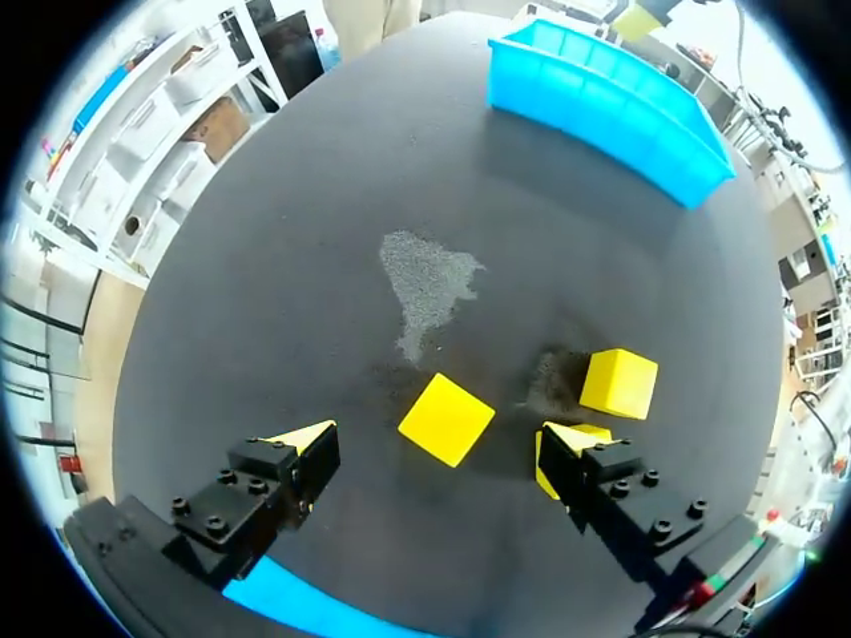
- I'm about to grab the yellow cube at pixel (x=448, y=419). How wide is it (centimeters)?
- 3.1 cm.
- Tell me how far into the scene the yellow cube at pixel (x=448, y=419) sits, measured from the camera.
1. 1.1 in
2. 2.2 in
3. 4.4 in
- 3.
